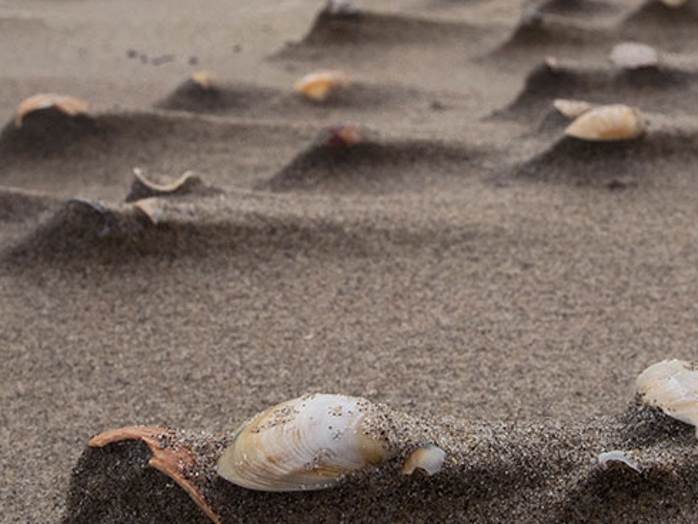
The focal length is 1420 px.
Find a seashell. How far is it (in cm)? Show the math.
Location: (304, 444)
Edges: (217, 464), (373, 424)
Apparent size = √((373 - 217)² + (464 - 424)²) = 161 px
Real size ≈ 4.0 cm
Depth = focal length · real size / apparent size = 1420 · 4.0 / 161 = 35.3 cm
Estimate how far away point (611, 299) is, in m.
0.49
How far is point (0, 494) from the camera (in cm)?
39.4
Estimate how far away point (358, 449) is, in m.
0.35
